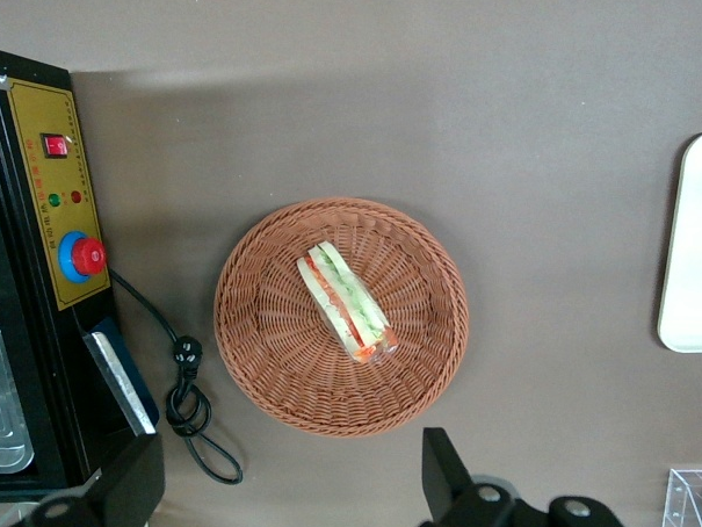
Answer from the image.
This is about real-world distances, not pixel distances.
Q1. What's the spatial distance between the spot at pixel (656, 470) and the spot at pixel (595, 383)?
A1. ~15.8 cm

Q2. Locate any tray and estimate the distance from the camera (cm).
A2. (692, 247), 52.4 cm

Q3. Point to the basket.
A3. (272, 370)

Q4. distance camera the spot at pixel (96, 252)
A4. Its depth is about 52.1 cm.

Q5. Is there a sandwich in view? Yes or no?
A5. yes

